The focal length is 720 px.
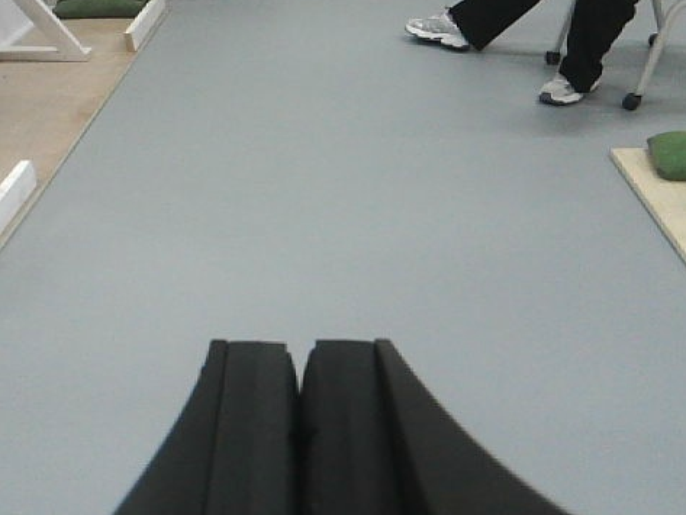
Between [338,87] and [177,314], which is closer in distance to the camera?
[177,314]

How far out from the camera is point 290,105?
2.42 meters

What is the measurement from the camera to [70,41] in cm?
267.7

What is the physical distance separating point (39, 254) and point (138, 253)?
0.23 meters

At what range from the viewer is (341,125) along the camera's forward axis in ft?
7.51

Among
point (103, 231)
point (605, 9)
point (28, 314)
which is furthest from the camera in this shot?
point (605, 9)

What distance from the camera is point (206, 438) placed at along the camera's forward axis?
113 millimetres

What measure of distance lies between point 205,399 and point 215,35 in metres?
3.10

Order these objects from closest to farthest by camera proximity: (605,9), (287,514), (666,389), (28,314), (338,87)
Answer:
(287,514), (666,389), (28,314), (605,9), (338,87)

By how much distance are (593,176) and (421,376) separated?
38.86 inches

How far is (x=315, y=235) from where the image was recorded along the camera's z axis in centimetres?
176.9

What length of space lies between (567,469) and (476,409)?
0.572 ft

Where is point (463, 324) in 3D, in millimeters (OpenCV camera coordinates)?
(244, 135, 1509)

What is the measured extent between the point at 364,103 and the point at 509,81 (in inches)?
22.09

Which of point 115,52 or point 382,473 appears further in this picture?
point 115,52

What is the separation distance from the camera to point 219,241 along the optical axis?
5.701 ft

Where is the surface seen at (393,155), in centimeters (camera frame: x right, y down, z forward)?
(14.9, -29.9, 211.7)

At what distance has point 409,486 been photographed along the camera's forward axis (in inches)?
4.11

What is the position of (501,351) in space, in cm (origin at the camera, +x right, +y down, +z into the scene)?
(30.5, 18.2, 144.7)

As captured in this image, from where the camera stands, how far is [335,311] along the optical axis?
5.036ft

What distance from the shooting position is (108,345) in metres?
1.43

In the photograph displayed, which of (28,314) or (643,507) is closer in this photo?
(643,507)

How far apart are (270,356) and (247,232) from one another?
64.76 inches
